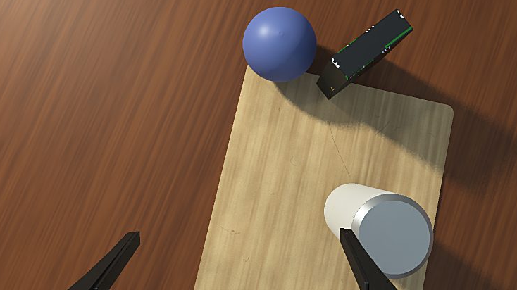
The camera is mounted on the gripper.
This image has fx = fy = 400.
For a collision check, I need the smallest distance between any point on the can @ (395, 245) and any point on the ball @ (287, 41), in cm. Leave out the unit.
10.7
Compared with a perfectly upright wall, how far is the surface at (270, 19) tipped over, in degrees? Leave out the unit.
60
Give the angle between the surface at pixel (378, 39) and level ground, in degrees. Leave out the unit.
0
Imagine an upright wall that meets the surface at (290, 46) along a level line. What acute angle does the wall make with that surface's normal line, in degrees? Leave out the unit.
23
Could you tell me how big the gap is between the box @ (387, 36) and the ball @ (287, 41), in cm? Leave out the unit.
1.3
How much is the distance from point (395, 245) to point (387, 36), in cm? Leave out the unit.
14.8
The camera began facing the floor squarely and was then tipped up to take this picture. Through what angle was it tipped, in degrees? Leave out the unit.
3
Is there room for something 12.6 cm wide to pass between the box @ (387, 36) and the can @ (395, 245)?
No
